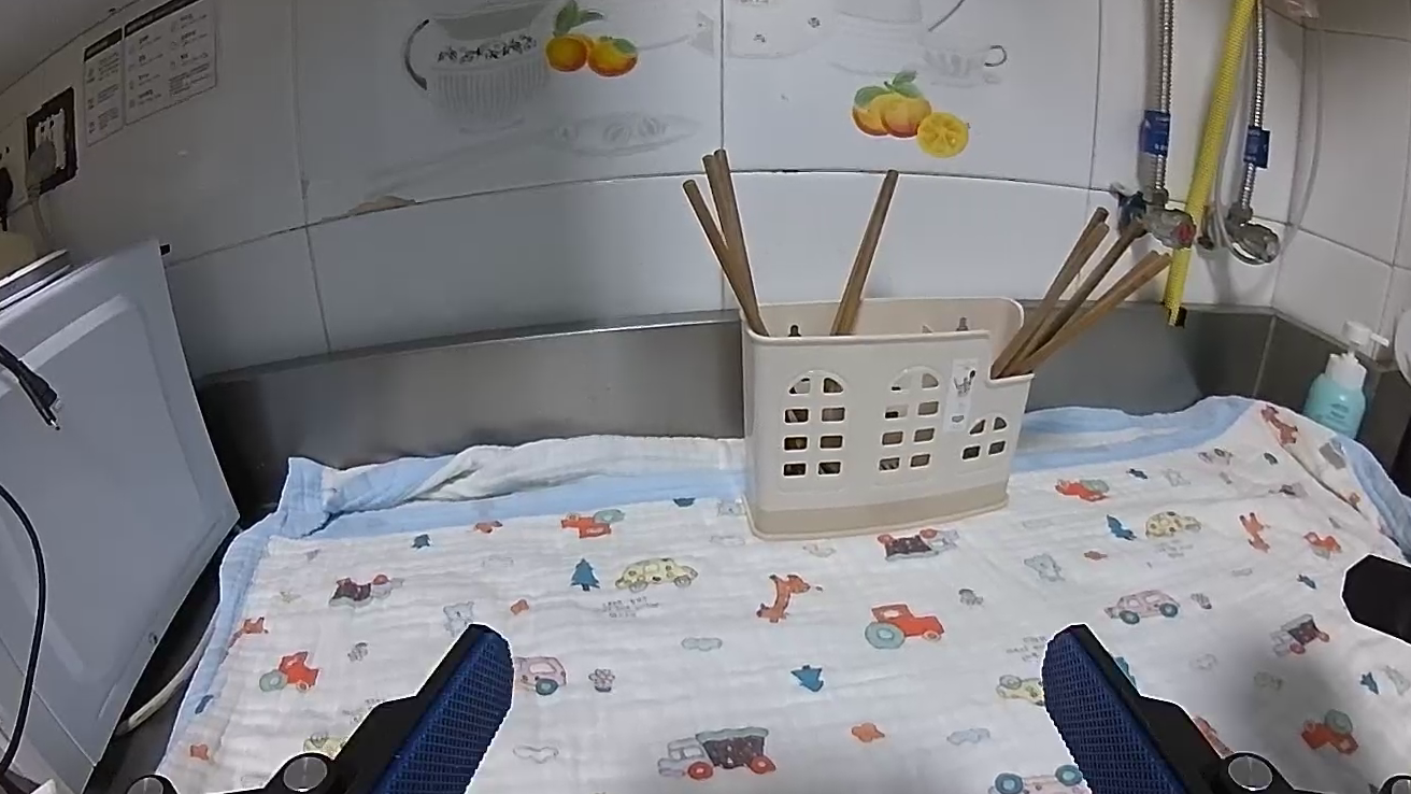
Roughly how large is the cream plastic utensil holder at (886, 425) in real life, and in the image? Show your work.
Physical size: about 15.6 cm
Opposite edges: (885, 299), (891, 529)
Size in pixels = sqrt((891 - 885)^2 + (529 - 299)^2) = 230 px
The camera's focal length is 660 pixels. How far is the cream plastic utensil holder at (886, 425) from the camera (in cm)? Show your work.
Distance from the camera = focal length * physical size / size in pixels = 660 * 15.6 / 230 = 44.8 cm
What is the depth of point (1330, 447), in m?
0.48
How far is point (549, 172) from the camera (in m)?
0.43
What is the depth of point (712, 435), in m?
0.53
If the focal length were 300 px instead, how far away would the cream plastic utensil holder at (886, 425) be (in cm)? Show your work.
Distance from the camera = focal length * physical size / size in pixels = 300 * 15.6 / 230 = 20.3 cm
